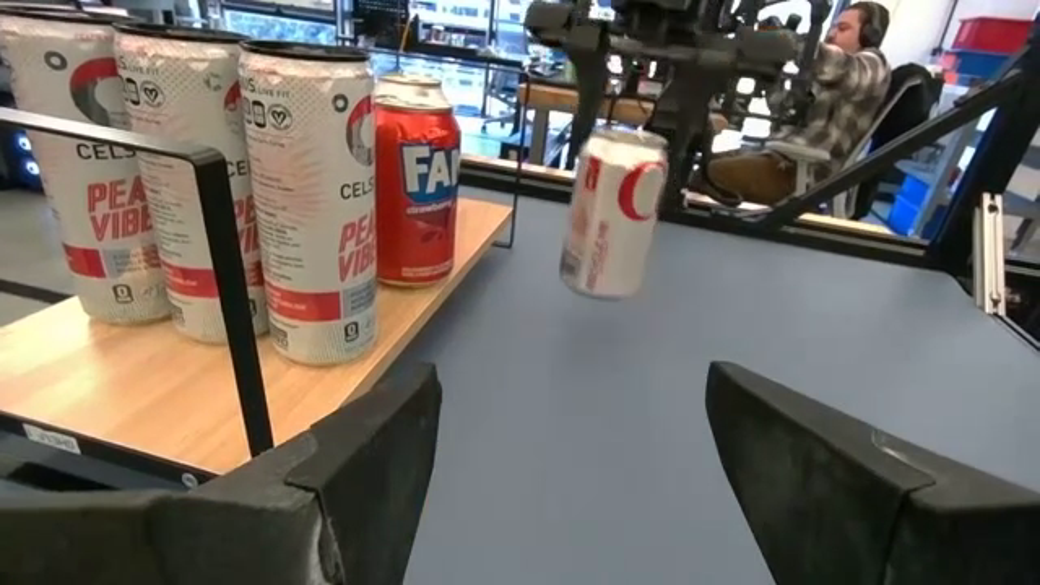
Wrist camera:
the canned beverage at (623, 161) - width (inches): 2.4
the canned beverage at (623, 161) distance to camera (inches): 13.9
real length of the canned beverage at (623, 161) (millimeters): 121
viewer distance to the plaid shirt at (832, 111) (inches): 75.6
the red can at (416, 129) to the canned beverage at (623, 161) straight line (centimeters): 13.6
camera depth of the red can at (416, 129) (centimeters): 31.9
